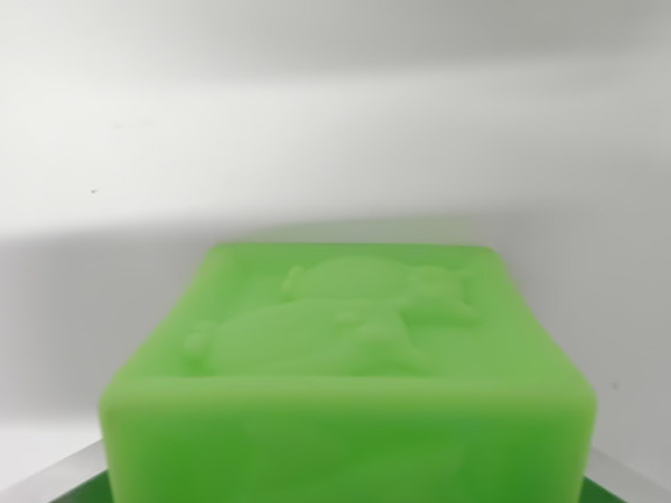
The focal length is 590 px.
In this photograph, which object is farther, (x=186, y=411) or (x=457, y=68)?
(x=457, y=68)

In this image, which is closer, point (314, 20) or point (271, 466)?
point (271, 466)

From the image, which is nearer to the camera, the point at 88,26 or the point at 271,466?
the point at 271,466

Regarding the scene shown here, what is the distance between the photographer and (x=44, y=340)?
0.120 metres

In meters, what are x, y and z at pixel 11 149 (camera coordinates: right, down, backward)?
(-0.058, -0.018, -0.109)

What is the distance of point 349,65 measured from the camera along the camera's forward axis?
0.102m

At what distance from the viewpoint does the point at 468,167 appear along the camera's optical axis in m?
0.106

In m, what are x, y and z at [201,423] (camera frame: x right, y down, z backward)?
(-0.015, 0.019, -0.067)

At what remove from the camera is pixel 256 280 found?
0.312ft

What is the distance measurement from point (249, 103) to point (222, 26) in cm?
1.3

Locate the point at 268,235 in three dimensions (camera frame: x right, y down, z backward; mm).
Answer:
(-13, -3, -111)

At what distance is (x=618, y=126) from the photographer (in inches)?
4.03

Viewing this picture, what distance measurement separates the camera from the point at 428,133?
0.104 meters

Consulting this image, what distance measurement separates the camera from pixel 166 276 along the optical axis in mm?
115

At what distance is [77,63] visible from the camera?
104mm

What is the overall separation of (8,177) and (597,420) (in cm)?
12.4

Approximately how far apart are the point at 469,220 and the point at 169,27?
0.205 ft

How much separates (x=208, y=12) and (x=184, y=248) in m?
0.042

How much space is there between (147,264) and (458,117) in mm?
64

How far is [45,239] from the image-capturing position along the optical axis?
0.114m

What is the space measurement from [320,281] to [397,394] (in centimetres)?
2.9
